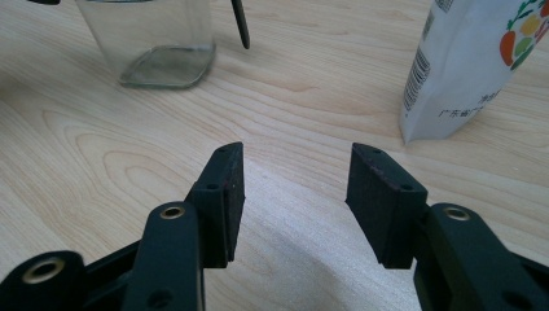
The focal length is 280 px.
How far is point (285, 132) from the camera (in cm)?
18.0
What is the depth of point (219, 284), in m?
0.12
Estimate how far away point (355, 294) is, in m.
0.12
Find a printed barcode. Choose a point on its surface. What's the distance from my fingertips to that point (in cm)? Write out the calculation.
Where the fingertips would meet: at (296, 171), depth ≈ 11.2 cm
Printed barcode: at (420, 70), depth ≈ 15.5 cm
Ahead = object depth − fingertip depth = 15.5 − 11.2 = 4.3 cm
Right of the fingertips ≈ 7.2 cm
Down from the fingertips ≈ -5.3 cm
Distance = √(ahead² + right² + down²) = √(4.3² + 7.2² + (-5.3)²) = 9.9 cm
